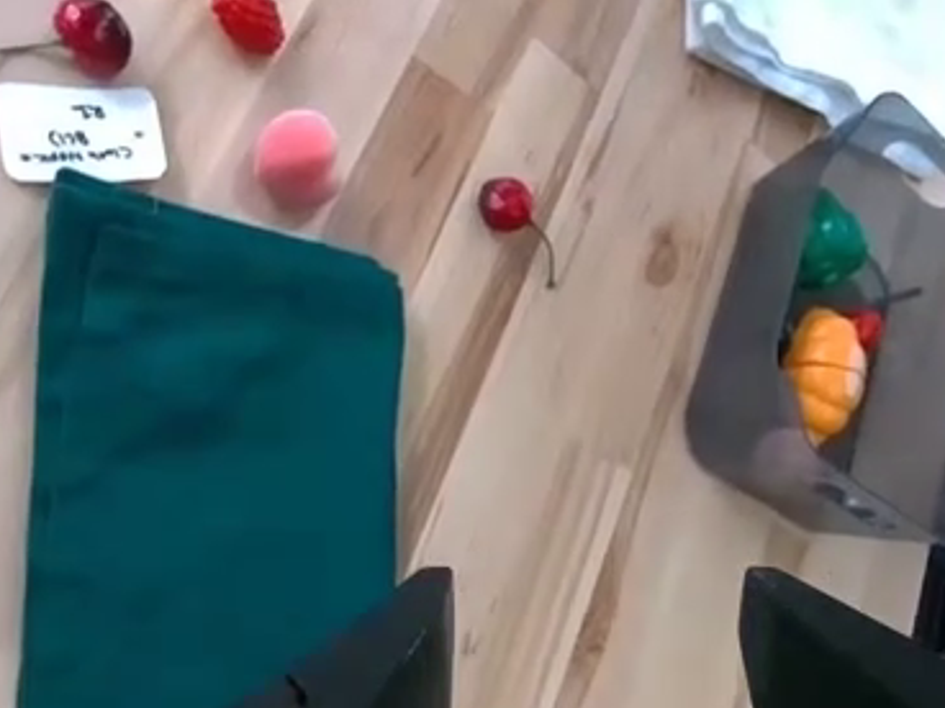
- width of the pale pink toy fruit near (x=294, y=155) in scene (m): 0.029
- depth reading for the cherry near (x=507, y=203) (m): 0.359
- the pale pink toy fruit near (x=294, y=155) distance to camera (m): 0.301
